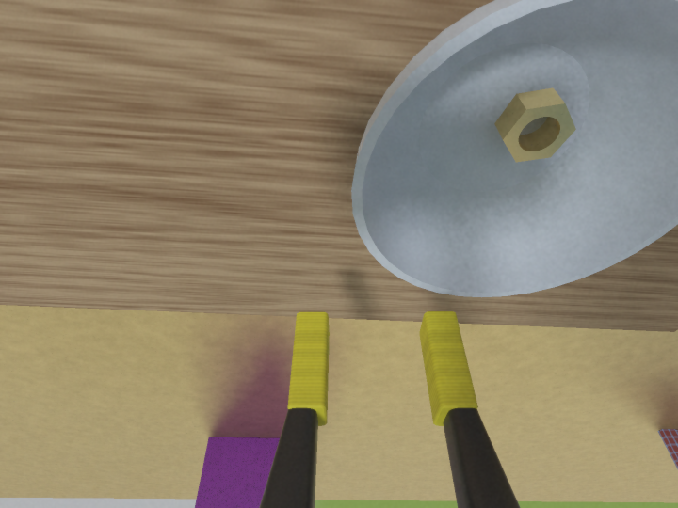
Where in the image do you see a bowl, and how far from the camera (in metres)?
(498, 206), 0.156 metres

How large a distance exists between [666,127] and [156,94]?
0.16 m

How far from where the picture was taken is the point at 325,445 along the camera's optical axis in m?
2.44

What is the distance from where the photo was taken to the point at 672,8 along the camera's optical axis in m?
0.09

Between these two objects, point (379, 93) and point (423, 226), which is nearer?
point (379, 93)

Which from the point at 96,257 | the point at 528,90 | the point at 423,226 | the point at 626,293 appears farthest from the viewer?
the point at 626,293

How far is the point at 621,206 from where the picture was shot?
0.14m

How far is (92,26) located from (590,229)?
17.4cm

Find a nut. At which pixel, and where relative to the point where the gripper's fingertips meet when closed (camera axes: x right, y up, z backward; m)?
[541, 136], offset (0.056, 0.062, 0.000)

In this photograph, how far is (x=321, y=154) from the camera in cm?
14.7

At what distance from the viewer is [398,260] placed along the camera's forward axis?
14.0 centimetres

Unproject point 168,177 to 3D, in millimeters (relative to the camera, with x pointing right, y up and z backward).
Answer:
(-66, 30, -154)

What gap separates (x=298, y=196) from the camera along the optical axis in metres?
0.16

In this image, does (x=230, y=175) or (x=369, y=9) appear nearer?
(x=369, y=9)

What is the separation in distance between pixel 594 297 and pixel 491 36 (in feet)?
0.55

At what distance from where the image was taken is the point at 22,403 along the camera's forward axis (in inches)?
74.67

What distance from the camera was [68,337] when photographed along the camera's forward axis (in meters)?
1.44

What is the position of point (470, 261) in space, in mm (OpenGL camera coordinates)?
(52, -3, -155)

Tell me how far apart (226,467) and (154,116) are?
8.089 ft
